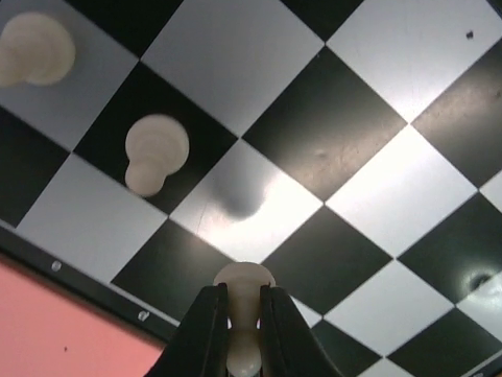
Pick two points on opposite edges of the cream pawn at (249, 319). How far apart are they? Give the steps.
True span ≈ 2.4 cm
Opposite edges: (241, 262), (258, 373)
Span in pixels = sqrt((258 - 241)^2 + (373 - 262)^2) = 112 px
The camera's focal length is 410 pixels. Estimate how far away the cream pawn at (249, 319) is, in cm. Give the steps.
Distance from the camera = focal length * true span / span in pixels = 410 * 2.4 / 112 = 8.8 cm
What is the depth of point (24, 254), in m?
0.121
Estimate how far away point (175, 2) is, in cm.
9.3
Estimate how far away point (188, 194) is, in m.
0.114
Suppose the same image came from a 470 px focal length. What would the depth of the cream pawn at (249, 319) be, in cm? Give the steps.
Distance from the camera = focal length * true span / span in pixels = 470 * 2.4 / 112 = 10.1 cm
